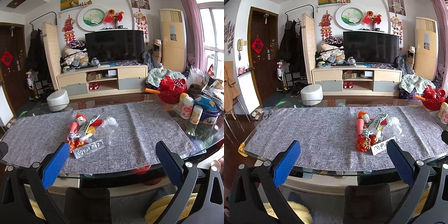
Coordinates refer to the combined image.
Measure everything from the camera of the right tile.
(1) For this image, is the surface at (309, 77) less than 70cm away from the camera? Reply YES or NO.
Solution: NO
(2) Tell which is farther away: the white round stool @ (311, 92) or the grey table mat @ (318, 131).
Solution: The white round stool
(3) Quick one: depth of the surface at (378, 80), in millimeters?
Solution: 1551mm
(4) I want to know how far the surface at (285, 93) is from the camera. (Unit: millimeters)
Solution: 2115mm
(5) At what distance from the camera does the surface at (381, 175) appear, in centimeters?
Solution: 39.3cm
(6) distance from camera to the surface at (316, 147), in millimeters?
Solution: 381mm
